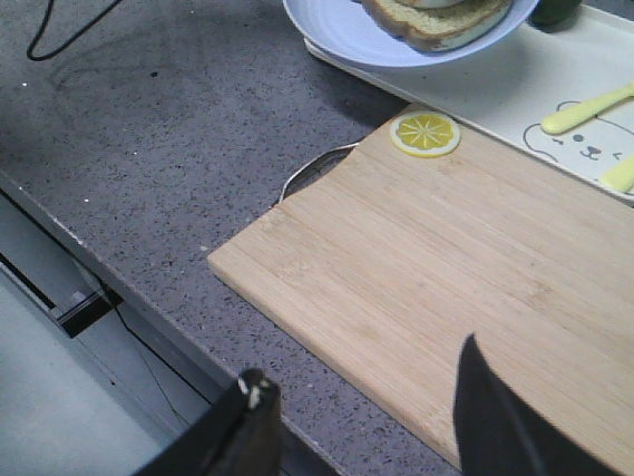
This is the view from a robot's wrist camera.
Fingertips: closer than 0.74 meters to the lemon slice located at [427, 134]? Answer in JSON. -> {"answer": true}
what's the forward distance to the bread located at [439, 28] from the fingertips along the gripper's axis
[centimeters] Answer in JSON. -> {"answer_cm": 42.0}
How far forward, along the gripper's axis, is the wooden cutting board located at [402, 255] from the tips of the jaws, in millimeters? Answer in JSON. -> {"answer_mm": 253}
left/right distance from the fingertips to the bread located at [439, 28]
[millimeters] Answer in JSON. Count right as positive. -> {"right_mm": 69}
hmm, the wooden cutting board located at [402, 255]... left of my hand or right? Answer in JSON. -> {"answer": "right"}
